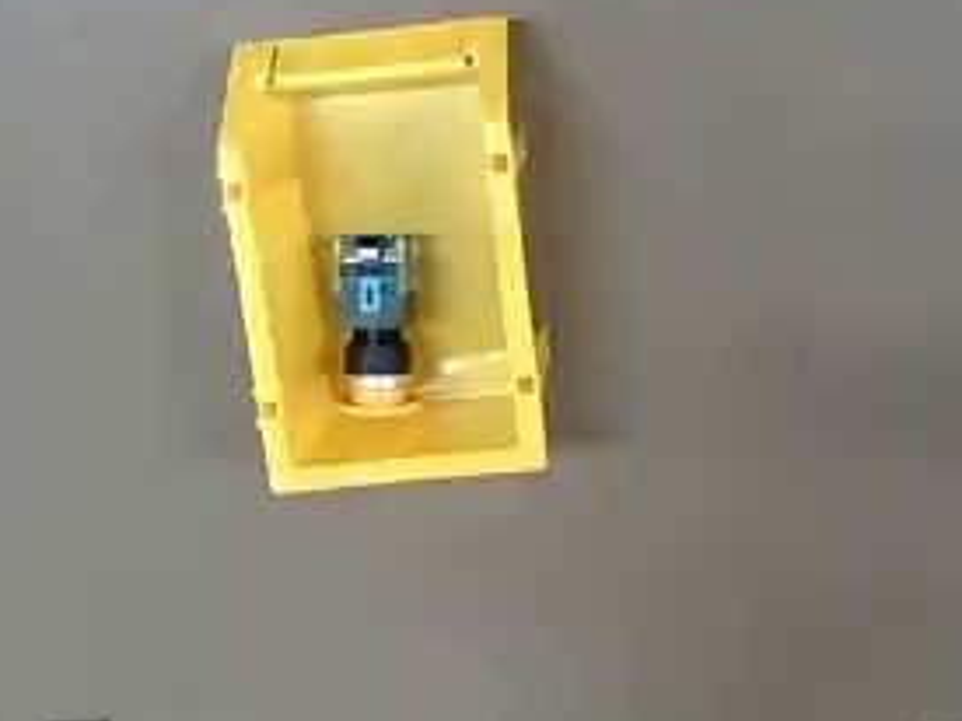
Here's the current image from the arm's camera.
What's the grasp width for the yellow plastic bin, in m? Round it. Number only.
0.11
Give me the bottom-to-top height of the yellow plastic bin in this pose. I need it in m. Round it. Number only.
0.09
